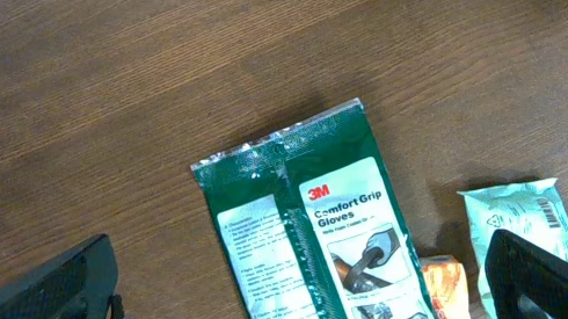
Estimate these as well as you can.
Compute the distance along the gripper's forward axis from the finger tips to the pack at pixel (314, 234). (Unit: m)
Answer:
0.14
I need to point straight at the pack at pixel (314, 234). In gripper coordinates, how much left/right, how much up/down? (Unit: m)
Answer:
right 0.01, down 0.12
